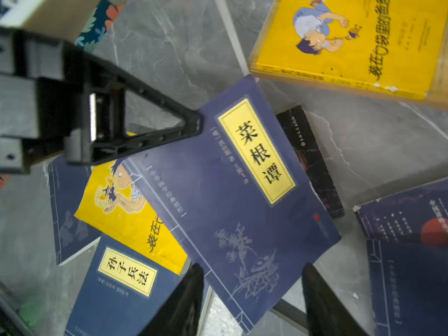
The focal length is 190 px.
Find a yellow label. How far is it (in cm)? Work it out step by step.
Location: (257, 151)
Edge pixels: (232, 107), (284, 193)
Size in the image = sqrt((284 - 232)^2 + (193 - 107)^2) = 100 px
Physical size ≈ 9.0 cm
Depth = focal length * physical size / size in the image = 190 * 9.0 / 100 = 17.1 cm
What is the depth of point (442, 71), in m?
0.223
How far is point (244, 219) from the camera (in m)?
0.178
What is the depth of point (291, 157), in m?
0.183
